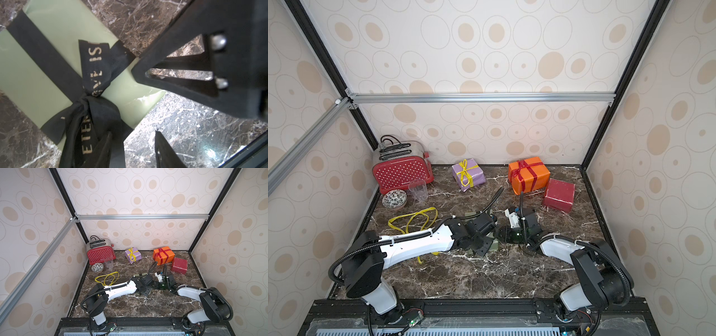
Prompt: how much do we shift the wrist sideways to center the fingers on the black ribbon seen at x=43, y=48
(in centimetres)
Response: left by 9.3 centimetres

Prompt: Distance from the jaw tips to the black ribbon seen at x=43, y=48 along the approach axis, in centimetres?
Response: 4.0 centimetres

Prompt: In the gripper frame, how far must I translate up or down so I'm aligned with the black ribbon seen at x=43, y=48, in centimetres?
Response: up by 7.5 centimetres

